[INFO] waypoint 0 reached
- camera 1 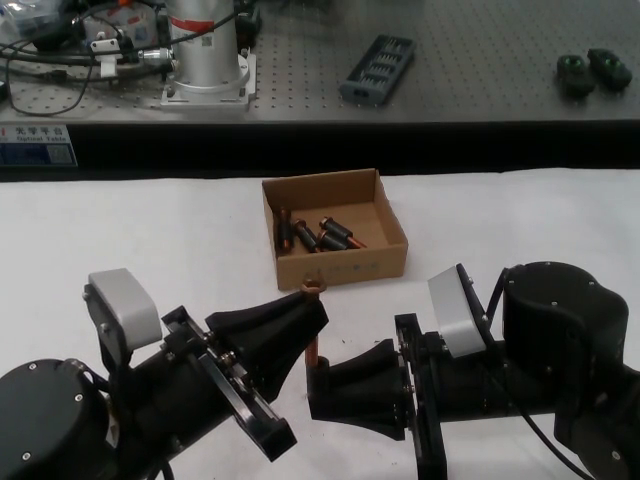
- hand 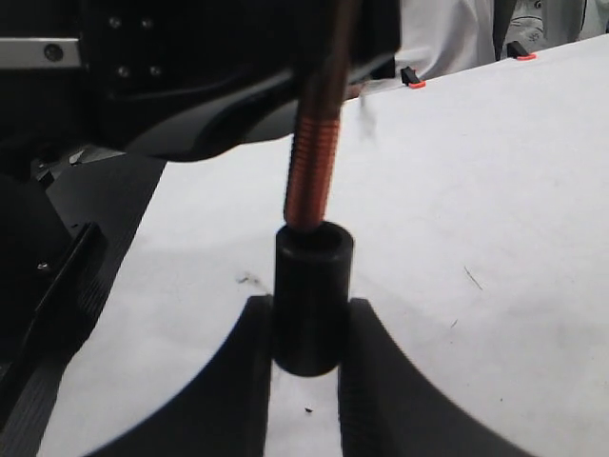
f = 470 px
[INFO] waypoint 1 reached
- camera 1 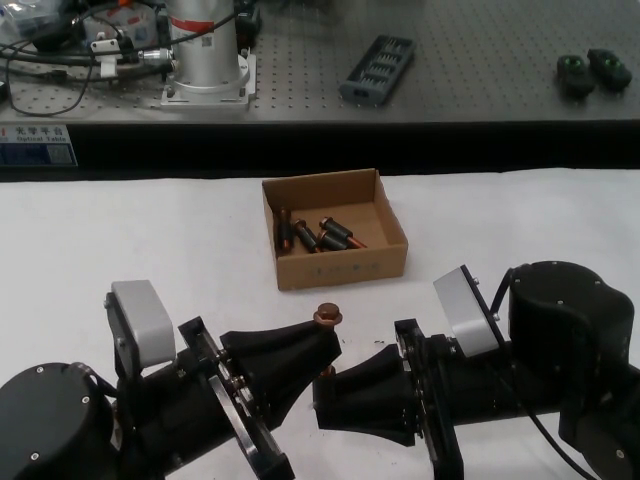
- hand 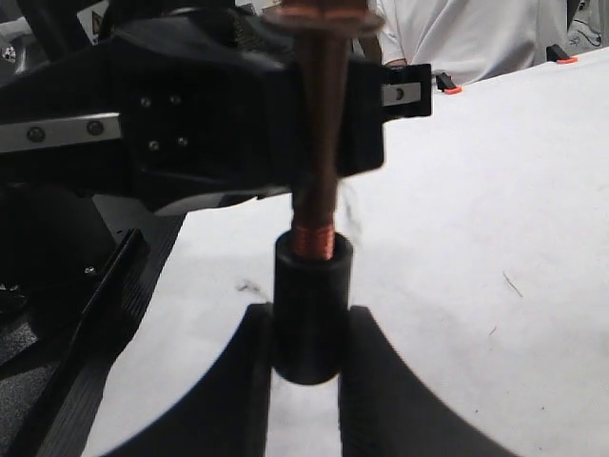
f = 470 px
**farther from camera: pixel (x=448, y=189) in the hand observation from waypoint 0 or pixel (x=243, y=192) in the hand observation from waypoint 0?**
pixel (x=243, y=192) in the hand observation from waypoint 0

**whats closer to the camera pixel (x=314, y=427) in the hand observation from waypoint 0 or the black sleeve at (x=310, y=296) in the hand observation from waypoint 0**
the black sleeve at (x=310, y=296) in the hand observation from waypoint 0

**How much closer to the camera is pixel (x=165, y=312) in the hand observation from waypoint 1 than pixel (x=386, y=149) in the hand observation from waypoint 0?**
11.7 cm

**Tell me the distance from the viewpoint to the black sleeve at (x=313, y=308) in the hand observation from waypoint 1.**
10.1 cm

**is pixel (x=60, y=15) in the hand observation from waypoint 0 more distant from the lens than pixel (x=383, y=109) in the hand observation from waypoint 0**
no

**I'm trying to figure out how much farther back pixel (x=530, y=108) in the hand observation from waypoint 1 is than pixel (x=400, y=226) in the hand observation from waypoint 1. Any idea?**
12.6 cm

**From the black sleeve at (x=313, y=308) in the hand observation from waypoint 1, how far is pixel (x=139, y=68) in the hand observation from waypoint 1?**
7.0 cm

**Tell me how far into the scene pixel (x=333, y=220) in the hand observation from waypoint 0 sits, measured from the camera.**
37.1 cm

